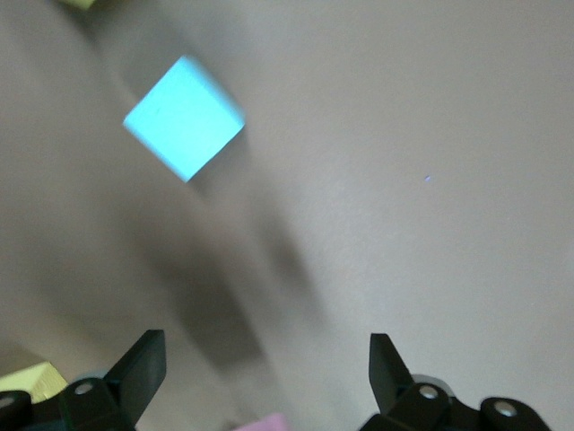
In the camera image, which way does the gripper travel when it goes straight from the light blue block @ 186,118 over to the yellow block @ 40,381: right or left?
Left
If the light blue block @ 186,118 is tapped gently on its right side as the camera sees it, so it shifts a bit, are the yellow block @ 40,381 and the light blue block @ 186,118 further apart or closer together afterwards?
Closer together
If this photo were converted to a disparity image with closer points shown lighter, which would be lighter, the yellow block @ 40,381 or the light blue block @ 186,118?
The light blue block
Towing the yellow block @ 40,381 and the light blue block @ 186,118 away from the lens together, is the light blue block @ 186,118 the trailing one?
Yes
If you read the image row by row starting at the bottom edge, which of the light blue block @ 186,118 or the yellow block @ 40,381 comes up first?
The yellow block
